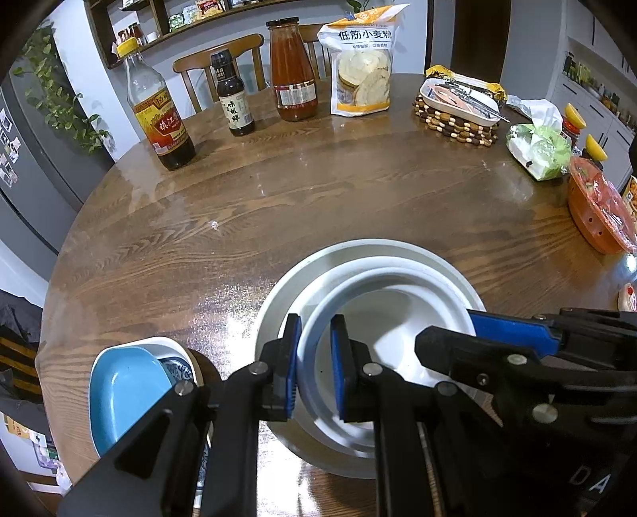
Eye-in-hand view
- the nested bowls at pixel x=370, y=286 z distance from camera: 11.1 cm
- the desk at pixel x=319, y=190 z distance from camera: 26.6 cm
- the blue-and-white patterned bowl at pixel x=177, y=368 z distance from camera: 16.5 cm
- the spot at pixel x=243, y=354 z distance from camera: 17.9 cm
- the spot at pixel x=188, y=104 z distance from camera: 99.2 cm
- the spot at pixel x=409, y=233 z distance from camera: 22.5 cm
